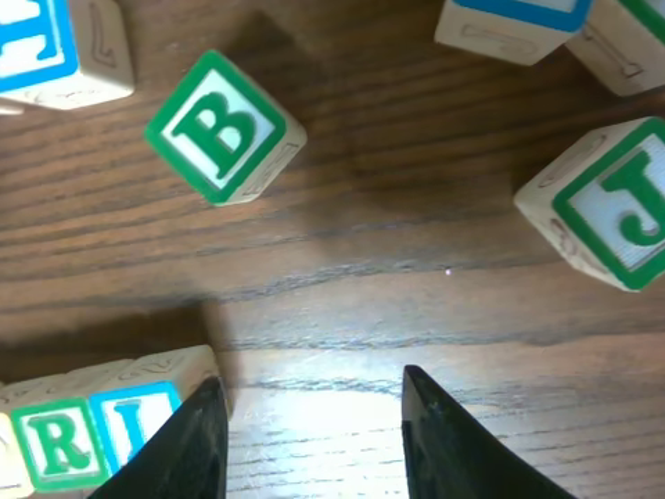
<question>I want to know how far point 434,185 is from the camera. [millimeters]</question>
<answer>141 mm</answer>
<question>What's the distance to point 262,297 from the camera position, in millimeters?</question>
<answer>152 mm</answer>
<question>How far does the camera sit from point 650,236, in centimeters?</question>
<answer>10.7 cm</answer>
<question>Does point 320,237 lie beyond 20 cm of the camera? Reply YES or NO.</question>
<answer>NO</answer>
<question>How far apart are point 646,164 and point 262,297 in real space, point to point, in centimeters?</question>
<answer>11.1 cm</answer>
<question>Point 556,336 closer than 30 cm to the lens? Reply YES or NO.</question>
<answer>YES</answer>
